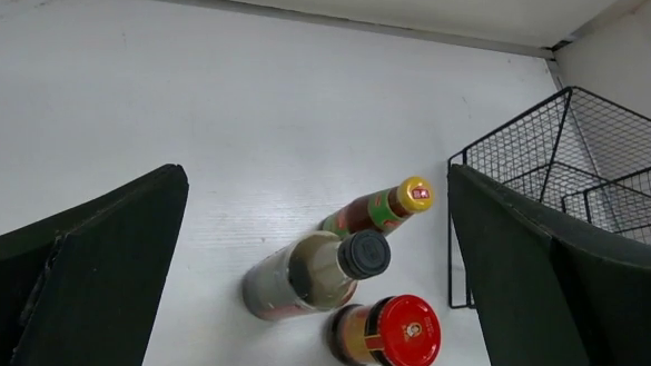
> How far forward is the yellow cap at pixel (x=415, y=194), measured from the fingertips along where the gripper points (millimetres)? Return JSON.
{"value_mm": 119}
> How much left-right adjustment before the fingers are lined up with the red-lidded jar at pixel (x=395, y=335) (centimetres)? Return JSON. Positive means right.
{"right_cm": 6.2}
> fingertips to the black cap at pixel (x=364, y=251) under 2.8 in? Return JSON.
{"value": false}
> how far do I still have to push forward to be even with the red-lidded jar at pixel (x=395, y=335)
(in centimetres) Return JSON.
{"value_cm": 1.7}
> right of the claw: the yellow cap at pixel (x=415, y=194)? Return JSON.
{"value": true}
